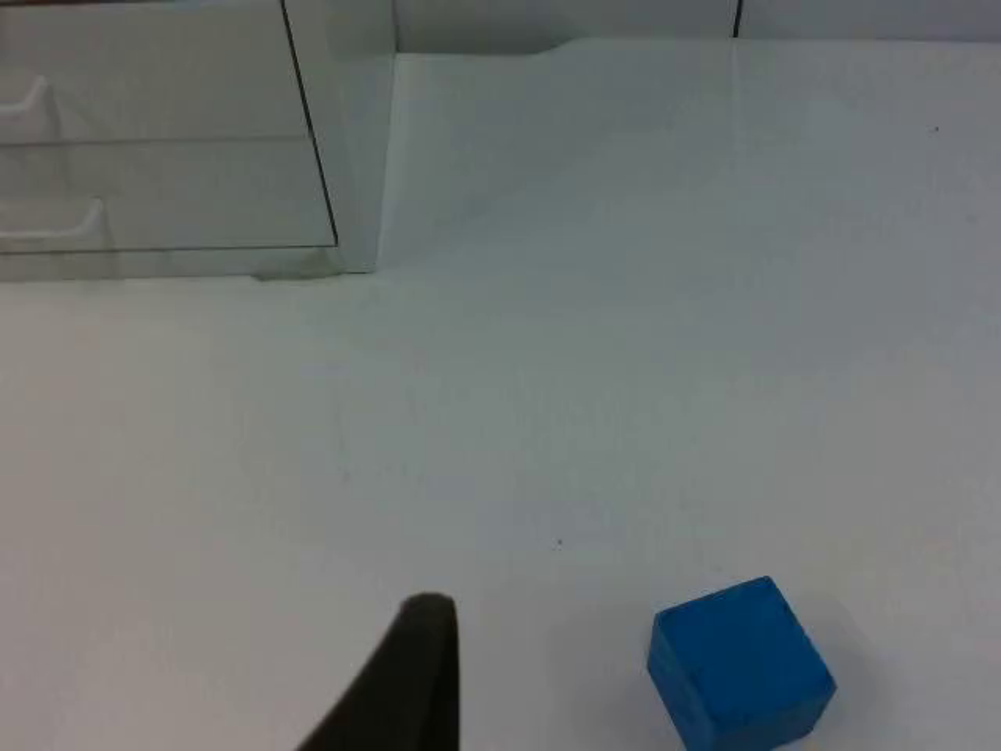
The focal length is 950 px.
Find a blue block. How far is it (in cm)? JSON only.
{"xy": [739, 665], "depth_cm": 34.9}
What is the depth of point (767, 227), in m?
0.567
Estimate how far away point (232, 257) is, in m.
0.546
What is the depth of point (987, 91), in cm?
63.4
